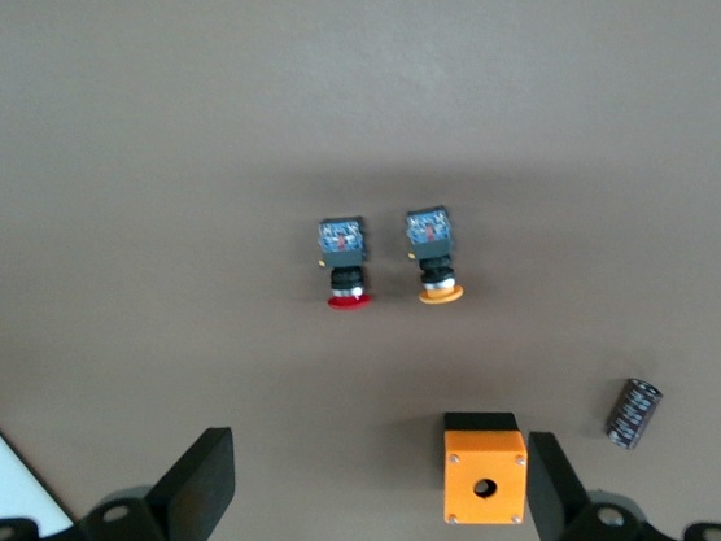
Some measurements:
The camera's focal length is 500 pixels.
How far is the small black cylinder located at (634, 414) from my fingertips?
15.3 in

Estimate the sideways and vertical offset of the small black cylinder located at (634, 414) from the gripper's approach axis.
8.7 in to the right; 4.8 in down

